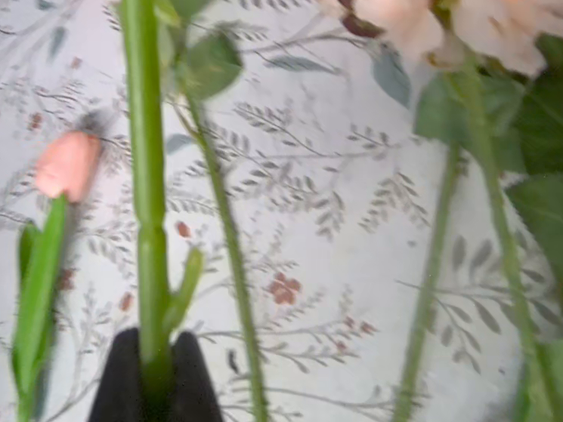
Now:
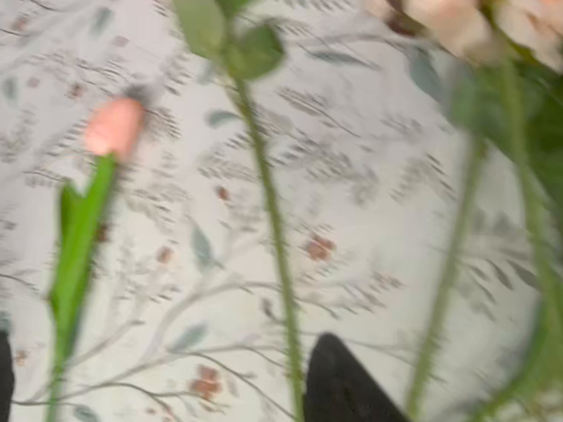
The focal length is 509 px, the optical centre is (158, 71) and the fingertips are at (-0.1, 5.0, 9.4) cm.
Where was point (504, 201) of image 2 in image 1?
[486, 225]
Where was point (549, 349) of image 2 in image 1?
out of view
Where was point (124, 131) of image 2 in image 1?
[76, 169]
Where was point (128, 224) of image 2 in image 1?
[89, 268]
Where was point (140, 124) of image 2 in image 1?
[95, 156]
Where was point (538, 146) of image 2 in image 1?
[517, 162]
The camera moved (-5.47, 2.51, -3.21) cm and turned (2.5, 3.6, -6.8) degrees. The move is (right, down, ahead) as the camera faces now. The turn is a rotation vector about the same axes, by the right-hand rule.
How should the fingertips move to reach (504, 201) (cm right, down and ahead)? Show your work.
In image 1: (486, 225)
Lens distortion: small
With the camera's turn undone = (486, 225) rotated by (-2.5, -3.6, 6.8) degrees = (426, 279)
Disparity in x = 426 - 504 = -78 px
Pixels from centre = 426 - 158 = 268 px
Depth = (focal length * move right - pixels from centre * move ahead) / disparity = (509 * (-5.47) - 268 * (-3.21)) / (-78) = (-2784.23 - (-860.28)) / (-78) = -1923.95 / (-78) = 24.7 cm
Right of the camera: about 16.9 cm
Down from the camera: about 5.9 cm
From the fingertips = (right, down, depth) - fingertips = (16.9, 5.9, 24.7) - (-0.1, 5.0, 9.4) = (17.0, 0.9, 15.3) cm
Between the fingers? no
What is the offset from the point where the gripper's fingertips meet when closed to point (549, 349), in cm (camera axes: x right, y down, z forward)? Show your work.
In image 1: out of view, so can't triangulate
Depth by eye: about 20.3 cm
Right of the camera: about 15.6 cm
Down from the camera: about 10.4 cm
From the fingertips = (right, down, depth) - fingertips = (15.6, 10.4, 20.3) - (-0.1, 5.0, 9.4) = (15.7, 5.4, 10.9) cm
Between the fingers? no
